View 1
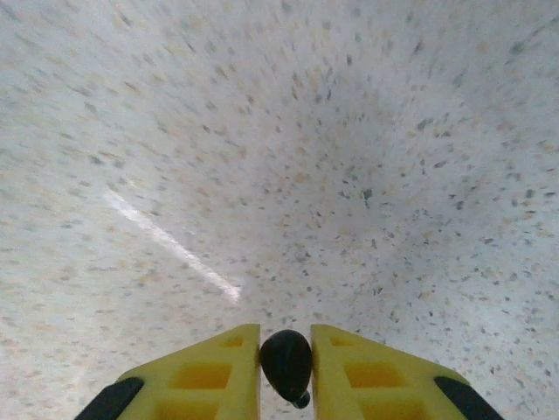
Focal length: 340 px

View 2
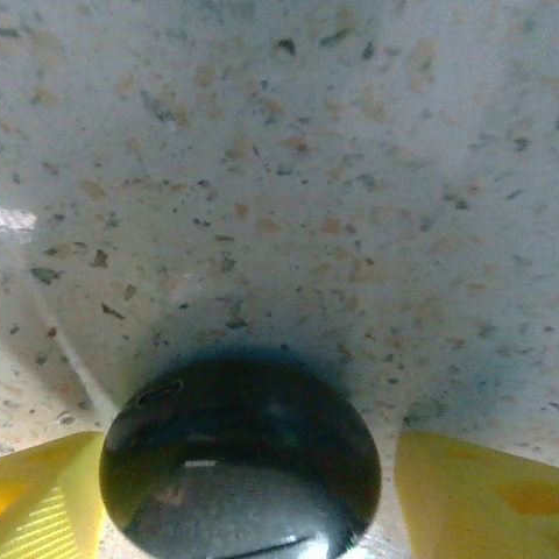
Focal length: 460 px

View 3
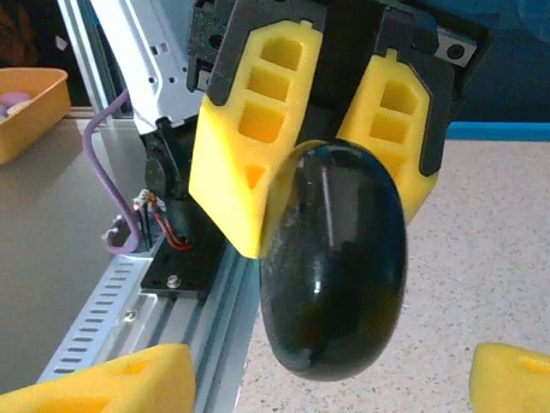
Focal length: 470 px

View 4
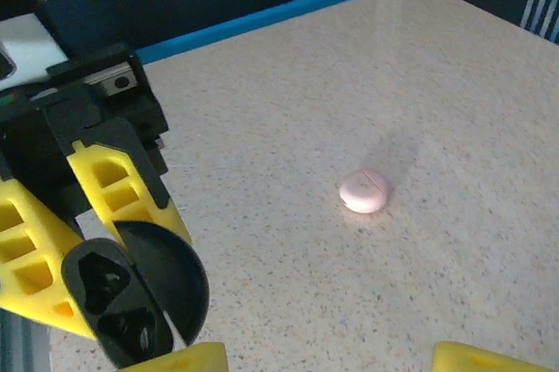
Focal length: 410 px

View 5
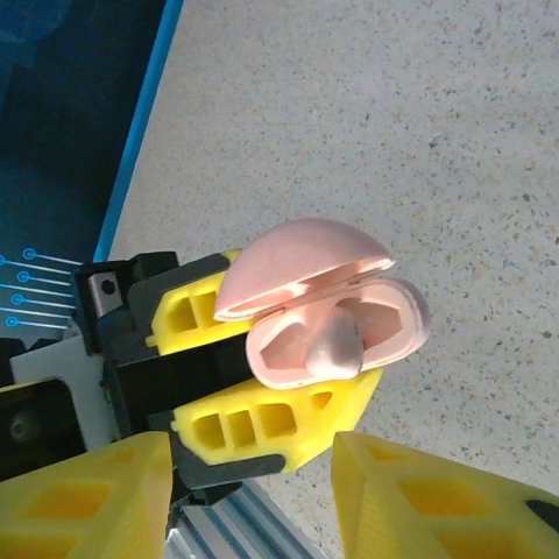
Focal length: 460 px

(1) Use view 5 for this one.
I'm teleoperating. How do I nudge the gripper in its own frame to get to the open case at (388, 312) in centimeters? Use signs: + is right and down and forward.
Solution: 3.4, -1.7, 2.8
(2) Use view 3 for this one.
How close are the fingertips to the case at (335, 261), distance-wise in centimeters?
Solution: 2.5
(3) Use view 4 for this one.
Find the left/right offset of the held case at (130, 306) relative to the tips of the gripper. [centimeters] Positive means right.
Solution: -6.4
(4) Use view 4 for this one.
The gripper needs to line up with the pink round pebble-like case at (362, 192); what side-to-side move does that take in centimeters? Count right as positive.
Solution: 3.6
